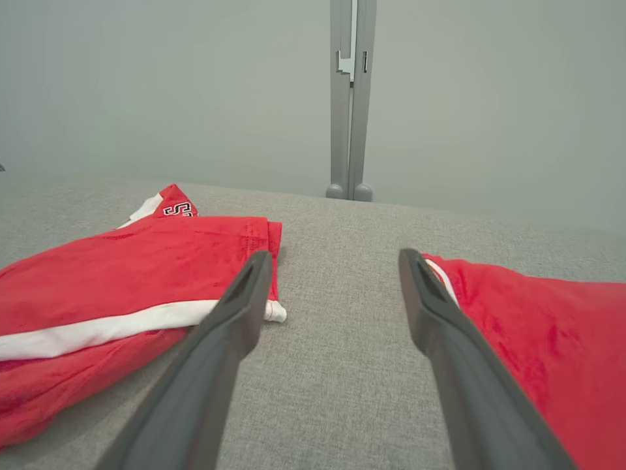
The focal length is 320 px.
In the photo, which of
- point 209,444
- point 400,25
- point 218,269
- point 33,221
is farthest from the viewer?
point 400,25

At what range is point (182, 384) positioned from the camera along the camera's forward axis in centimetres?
6.5

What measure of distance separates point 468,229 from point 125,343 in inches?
12.46

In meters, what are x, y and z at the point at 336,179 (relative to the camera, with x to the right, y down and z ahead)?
(0.050, -0.116, 0.676)

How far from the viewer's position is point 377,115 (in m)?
0.592

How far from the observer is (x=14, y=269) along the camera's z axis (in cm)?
21.9

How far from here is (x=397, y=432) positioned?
0.567 ft

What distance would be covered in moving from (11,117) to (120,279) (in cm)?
75.7

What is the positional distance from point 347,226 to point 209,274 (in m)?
0.156

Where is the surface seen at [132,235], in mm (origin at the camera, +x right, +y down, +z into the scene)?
(-136, 0, 247)

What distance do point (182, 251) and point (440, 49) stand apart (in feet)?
1.687

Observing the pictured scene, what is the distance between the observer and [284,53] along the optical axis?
1.814ft

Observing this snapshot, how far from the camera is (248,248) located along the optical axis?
0.850ft

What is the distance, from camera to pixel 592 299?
0.208m

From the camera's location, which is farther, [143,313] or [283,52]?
[283,52]

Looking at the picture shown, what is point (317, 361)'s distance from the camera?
0.678 feet

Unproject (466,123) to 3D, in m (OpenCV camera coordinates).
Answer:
(0.275, -0.199, 0.563)

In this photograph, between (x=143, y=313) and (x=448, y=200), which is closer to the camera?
(x=143, y=313)

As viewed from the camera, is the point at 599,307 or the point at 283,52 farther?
the point at 283,52

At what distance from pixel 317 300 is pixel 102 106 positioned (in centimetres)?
66.0

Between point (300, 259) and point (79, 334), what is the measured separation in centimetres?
16.3

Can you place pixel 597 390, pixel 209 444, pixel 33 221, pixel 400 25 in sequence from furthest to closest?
pixel 400 25
pixel 33 221
pixel 597 390
pixel 209 444

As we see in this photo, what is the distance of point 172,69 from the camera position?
1.940 ft
